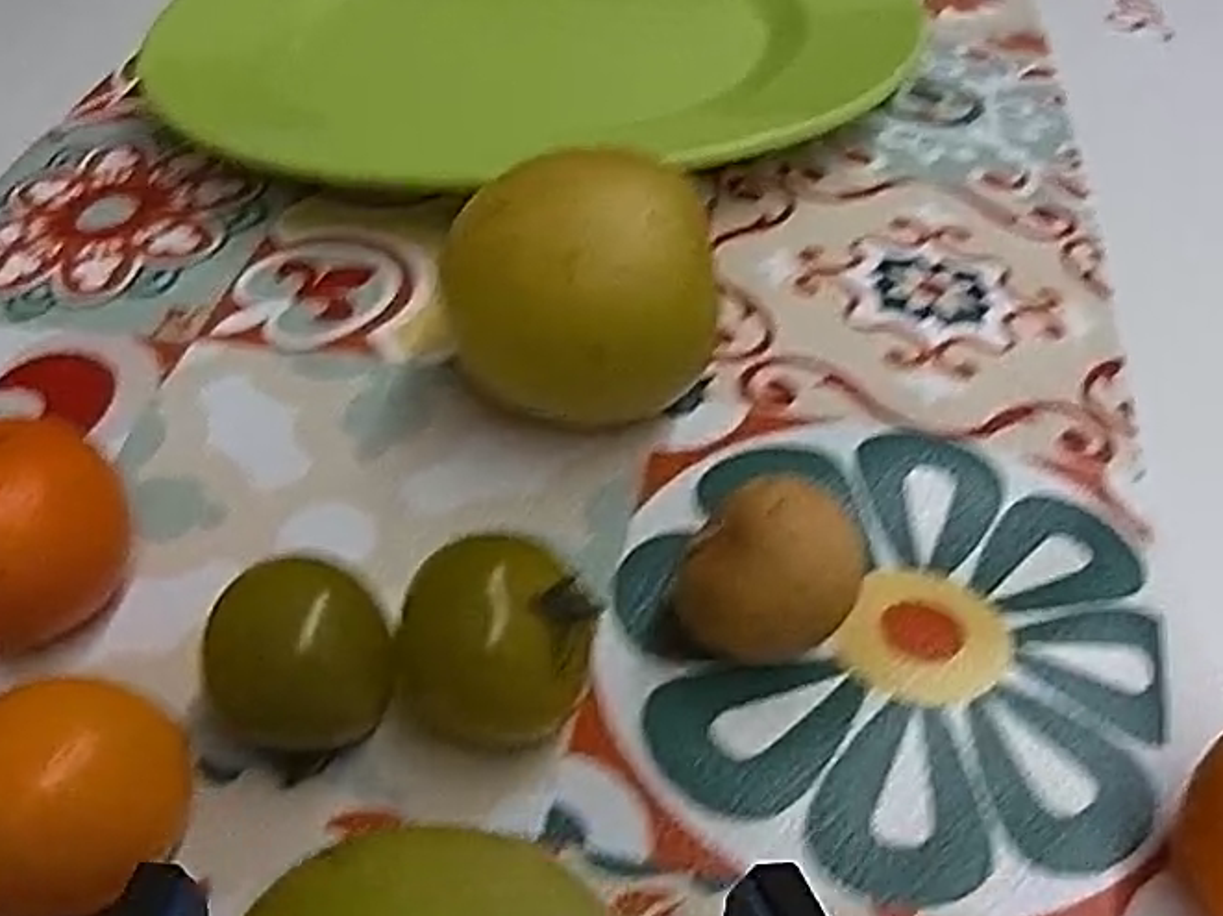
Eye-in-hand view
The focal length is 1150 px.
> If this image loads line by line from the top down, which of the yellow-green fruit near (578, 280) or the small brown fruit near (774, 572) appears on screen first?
The yellow-green fruit.
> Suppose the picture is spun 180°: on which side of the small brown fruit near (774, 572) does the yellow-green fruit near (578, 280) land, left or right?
Right.
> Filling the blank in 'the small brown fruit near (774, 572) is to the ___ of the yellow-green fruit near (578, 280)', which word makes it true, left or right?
Right.
